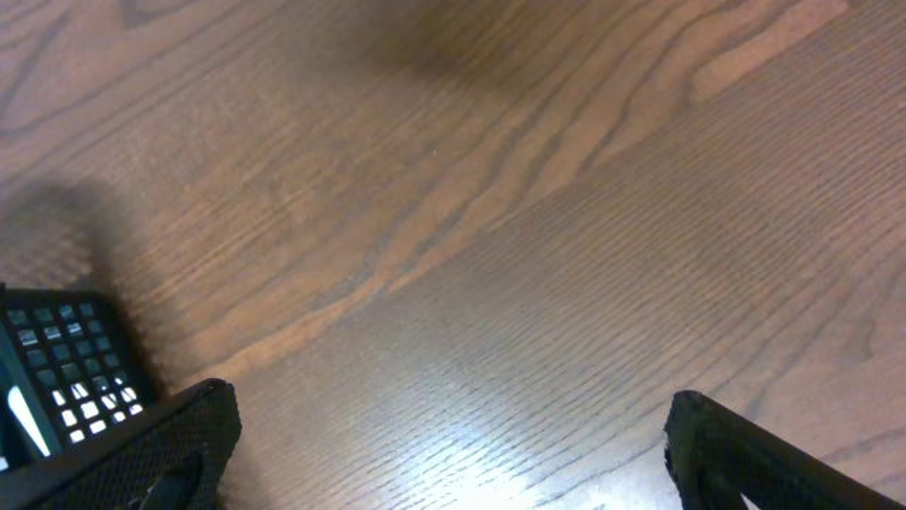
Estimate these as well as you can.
The left/right displacement of the black basket at pixel (x=71, y=366) relative to the tool tip is 216 mm left.
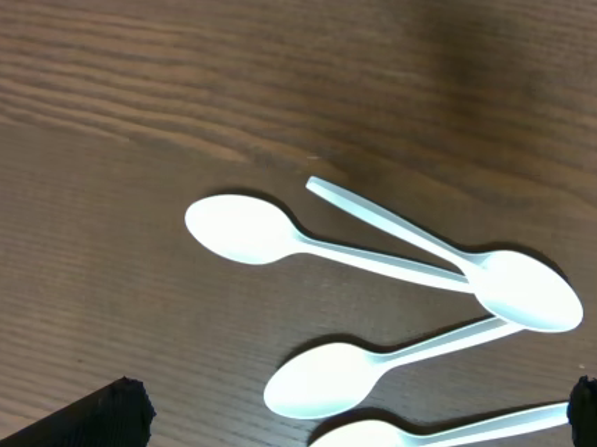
The left/right displacement of the white plastic spoon at pixel (x=235, y=222) relative to the tool tip is 68 mm left.
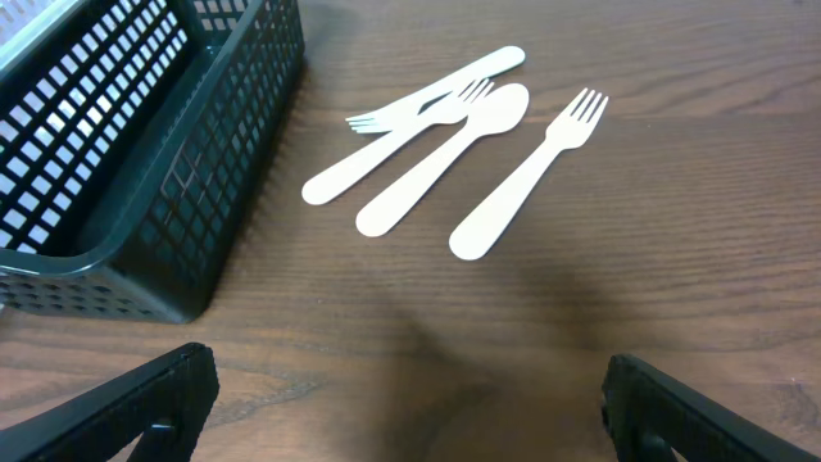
The left/right displacement of the black basket at pixel (x=146, y=89) relative to the tool tip is 202 mm left.
